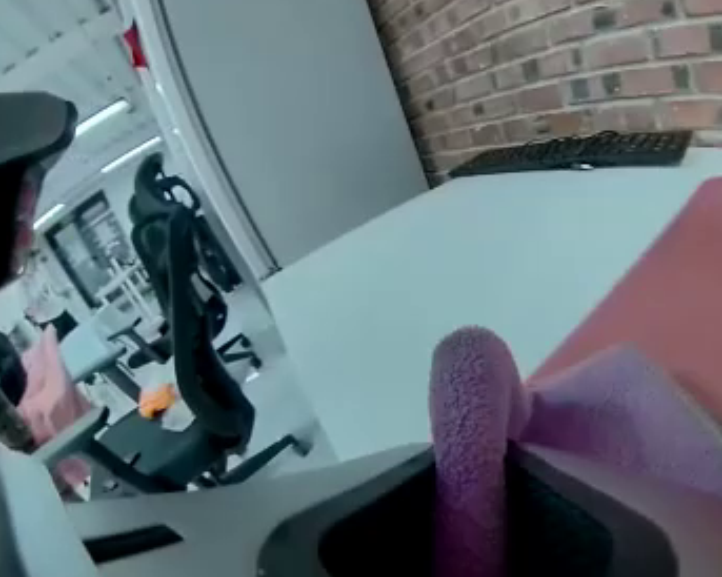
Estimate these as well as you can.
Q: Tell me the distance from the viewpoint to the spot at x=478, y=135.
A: Estimated at 717 mm.
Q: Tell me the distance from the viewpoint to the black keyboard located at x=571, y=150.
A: Estimated at 394 mm.
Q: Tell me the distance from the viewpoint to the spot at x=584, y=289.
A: Estimated at 182 mm.
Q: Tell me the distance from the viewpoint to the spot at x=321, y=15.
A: Estimated at 677 mm.
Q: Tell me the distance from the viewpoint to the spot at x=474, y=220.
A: Estimated at 377 mm.
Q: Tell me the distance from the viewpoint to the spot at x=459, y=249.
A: Estimated at 323 mm.
